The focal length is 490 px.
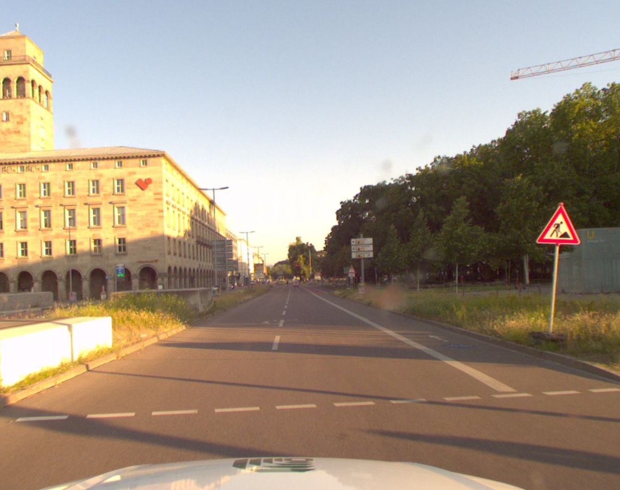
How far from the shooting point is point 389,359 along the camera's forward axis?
9.52 metres

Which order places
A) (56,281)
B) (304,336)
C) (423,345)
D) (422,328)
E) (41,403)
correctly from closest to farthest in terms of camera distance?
(41,403) < (423,345) < (304,336) < (422,328) < (56,281)

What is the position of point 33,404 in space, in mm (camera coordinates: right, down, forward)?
(-3508, 1986, 5819)

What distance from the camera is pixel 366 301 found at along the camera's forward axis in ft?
105

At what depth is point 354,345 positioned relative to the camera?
1192 cm

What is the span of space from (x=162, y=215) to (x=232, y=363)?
61.8 metres

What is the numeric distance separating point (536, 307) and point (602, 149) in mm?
60144

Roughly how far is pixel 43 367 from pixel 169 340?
240 inches

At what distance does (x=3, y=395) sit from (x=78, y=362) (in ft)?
6.98

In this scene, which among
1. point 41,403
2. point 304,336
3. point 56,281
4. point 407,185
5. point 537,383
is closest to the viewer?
point 41,403

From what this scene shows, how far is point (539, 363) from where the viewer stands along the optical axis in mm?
9215

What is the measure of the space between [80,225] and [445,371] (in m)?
68.4

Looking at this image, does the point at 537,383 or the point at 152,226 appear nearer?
the point at 537,383

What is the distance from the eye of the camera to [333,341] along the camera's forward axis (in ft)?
41.6

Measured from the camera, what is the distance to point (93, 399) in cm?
617

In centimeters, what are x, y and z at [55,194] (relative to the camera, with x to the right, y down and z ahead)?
(-3626, -699, 6699)

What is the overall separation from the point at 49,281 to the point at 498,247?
67.5 m

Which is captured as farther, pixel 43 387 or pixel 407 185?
pixel 407 185

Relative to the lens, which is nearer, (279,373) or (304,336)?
(279,373)

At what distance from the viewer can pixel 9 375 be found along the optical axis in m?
6.08

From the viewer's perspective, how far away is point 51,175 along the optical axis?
67.1 metres

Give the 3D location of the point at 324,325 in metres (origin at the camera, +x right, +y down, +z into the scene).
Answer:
(0.44, 2.89, 17.88)

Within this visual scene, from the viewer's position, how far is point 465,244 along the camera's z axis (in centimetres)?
2945
